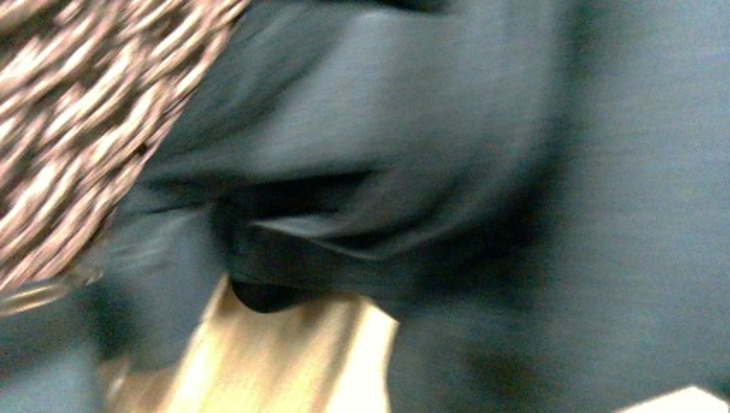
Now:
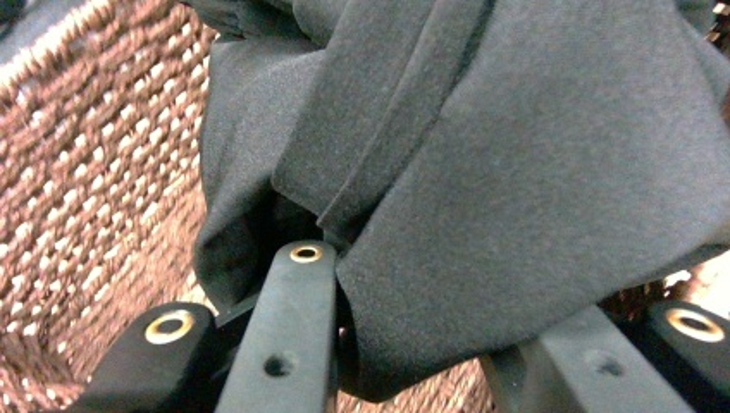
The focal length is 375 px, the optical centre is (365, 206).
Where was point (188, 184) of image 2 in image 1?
out of view
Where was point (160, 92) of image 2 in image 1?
out of view
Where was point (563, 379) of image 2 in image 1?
out of view
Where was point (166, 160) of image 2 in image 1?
out of view
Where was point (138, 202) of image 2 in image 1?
out of view
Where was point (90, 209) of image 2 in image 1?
out of view
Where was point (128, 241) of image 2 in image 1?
out of view
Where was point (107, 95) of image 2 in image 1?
out of view
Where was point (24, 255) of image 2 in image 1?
out of view
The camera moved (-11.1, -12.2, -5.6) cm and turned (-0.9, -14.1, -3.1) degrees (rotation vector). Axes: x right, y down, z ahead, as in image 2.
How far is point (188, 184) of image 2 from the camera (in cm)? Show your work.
In image 1: out of view, so can't triangulate
Estimated depth ≈ 25.3 cm
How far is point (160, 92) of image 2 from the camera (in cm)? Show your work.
In image 1: out of view, so can't triangulate
Estimated depth ≈ 20.8 cm
